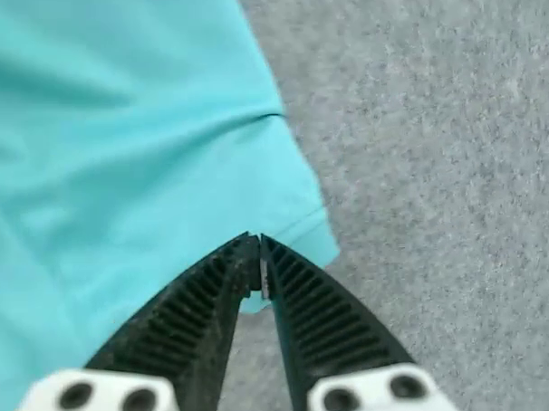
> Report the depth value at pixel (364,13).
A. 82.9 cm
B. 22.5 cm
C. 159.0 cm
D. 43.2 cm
B
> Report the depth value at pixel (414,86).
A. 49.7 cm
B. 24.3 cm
B
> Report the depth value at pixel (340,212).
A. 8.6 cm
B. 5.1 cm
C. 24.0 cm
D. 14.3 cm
C
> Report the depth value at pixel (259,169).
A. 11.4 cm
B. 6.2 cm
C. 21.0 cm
C
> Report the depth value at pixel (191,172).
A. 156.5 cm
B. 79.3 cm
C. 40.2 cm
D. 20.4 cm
D
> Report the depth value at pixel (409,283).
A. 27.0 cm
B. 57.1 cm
A
